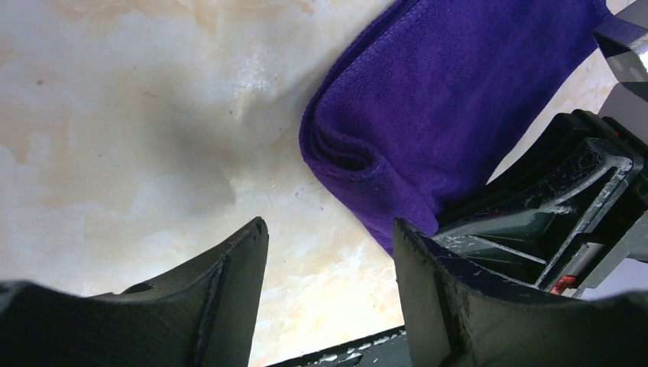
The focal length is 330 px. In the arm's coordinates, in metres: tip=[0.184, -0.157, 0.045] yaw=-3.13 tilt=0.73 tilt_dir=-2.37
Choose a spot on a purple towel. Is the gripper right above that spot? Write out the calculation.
Purple towel: at (442, 83)
Where the gripper would land: (291, 196)
Error right in the picture ≈ 0.095 m
Error up in the picture ≈ 0.055 m
Picture right, in the arm's axes = (cos(yaw), sin(yaw)) = (cos(-3.13), sin(-3.13)) = (-1.000, -0.012)
Picture up, in the arm's axes = (-sin(yaw), cos(yaw)) = (0.012, -1.000)
Move = error right * picture right + error up * picture up = 0.095 * (-1.000, -0.012) + 0.055 * (0.012, -1.000) = (-0.094, -0.056) m
Goal = tip + move = (0.184, -0.157) + (-0.094, -0.056) = (0.090, -0.213) m
Length of the move = sqrt((-0.094)^2 + (-0.056)^2) = 0.109 m
Lined up (within 0.02 m)? 0.109 >= 0.02, so no
